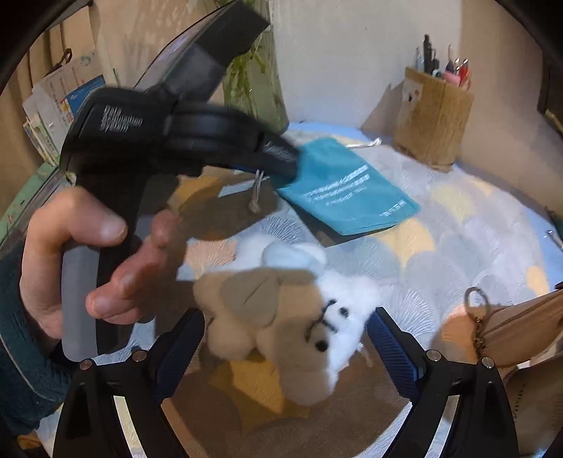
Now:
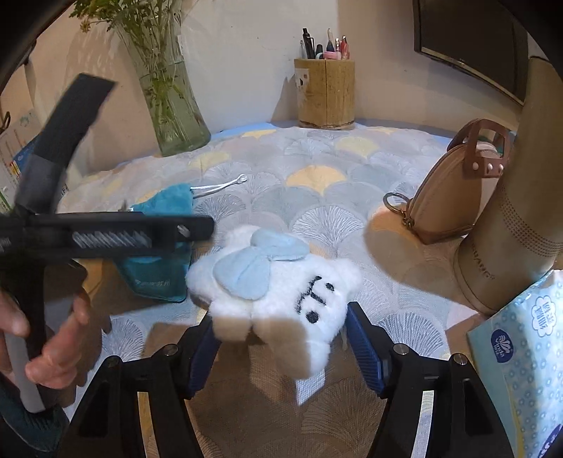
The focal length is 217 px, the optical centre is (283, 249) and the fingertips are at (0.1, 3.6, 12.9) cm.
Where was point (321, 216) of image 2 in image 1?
[393, 300]
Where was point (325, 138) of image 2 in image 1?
[422, 177]
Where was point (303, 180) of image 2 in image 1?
[386, 234]
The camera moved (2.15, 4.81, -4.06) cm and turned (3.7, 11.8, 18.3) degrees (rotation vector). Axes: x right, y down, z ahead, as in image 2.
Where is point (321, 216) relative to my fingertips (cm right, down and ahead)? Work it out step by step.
In image 1: (393, 300)
Lens distortion: large, but it has little effect on this depth
With the camera's turn undone = (393, 300) rotated by (-3.7, -11.8, -18.3) degrees = (355, 282)
Parallax in y = 282 - 216 = 66 px
Pixels from centre = 282 - 249 = 33 px
Depth = (focal length · move down - pixels from centre · move ahead) / parallax = (217 · 4.81 - 33 · (-4.06)) / 66 = (1043.77 - (-133.98)) / 66 = 1177.75 / 66 = 17.8 cm
Right of the camera = (x - centre x) · depth / focal length = (321 - 283) · 17.8 / 217 = 3.1 cm
Down from the camera = (y - centre y) · depth / focal length = (216 - 249) · 17.8 / 217 = -2.7 cm
Offset = (right, down, depth) - fingertips = (3.1, -2.7, 17.8) - (0.1, 3.6, 12.9) = (3.0, -6.3, 4.9) cm
Between the fingers? no
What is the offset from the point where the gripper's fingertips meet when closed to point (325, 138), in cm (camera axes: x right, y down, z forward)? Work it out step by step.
In image 1: (422, 177)
Lens distortion: too large to triangulate
Depth by eye ≈ 25.6 cm
Right of the camera ≈ 5.5 cm
Down from the camera ≈ -14.7 cm
Offset = (right, down, depth) - fingertips = (5.5, -14.7, 25.6) - (0.1, 3.6, 12.9) = (5.4, -18.3, 12.7) cm
Between the fingers? no
